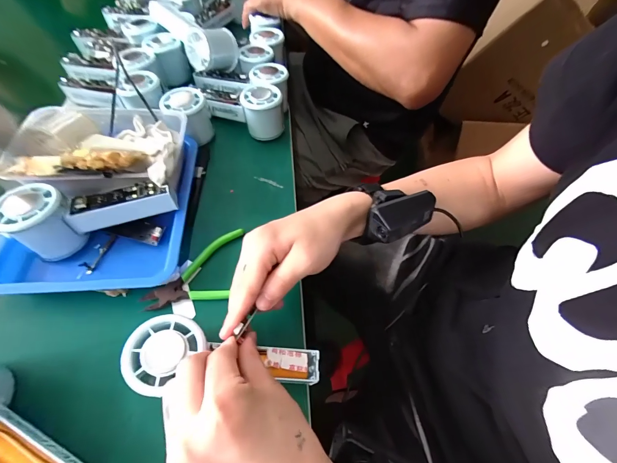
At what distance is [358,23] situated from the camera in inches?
17.78

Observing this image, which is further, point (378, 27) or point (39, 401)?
point (378, 27)

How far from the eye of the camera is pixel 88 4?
1.017 meters

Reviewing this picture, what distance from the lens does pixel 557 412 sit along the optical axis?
231 mm

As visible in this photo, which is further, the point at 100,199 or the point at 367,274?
the point at 367,274

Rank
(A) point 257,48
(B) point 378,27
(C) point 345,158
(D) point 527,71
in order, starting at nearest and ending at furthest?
(B) point 378,27
(A) point 257,48
(C) point 345,158
(D) point 527,71

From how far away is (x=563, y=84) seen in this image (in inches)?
10.83

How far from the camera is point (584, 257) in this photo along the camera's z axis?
224 millimetres

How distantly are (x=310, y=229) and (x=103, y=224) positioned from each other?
22.3 centimetres

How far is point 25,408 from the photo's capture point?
25.0 cm

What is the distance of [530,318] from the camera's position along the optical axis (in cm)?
26.5

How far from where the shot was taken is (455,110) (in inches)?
42.74

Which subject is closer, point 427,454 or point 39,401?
point 39,401

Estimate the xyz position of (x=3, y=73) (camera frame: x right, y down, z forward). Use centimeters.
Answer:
(-107.4, -55.7, 106.3)

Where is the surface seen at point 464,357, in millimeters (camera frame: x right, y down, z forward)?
(163, 132, 316)

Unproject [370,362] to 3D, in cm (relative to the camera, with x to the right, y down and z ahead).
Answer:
(8.2, 17.5, 40.1)

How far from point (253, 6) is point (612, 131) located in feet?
1.795

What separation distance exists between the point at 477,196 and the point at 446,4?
0.862 ft

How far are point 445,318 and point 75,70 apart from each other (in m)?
0.630

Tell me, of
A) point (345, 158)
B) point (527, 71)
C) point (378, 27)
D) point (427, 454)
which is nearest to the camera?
point (427, 454)

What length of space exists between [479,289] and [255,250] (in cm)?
27.0

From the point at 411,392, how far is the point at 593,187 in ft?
0.819

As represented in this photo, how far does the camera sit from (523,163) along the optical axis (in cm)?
30.5
